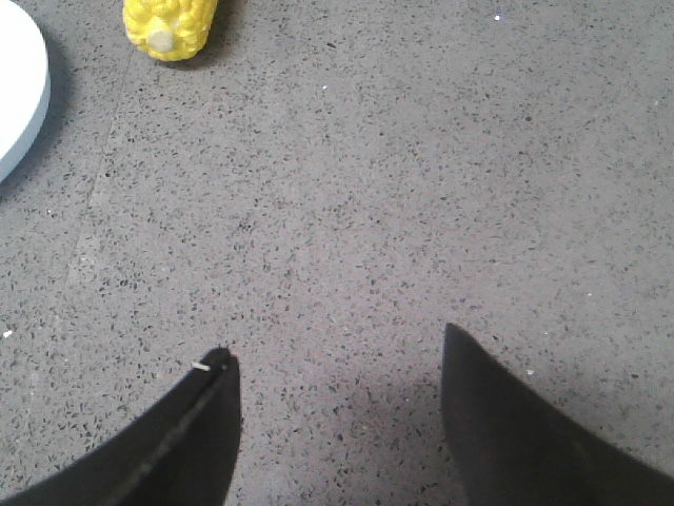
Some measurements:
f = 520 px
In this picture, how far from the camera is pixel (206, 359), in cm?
10.6
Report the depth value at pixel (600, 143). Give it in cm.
28.6
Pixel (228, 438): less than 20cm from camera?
Yes.
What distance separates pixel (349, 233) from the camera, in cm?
26.5
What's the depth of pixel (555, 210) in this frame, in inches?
10.5
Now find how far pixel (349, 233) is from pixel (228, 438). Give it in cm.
16.9
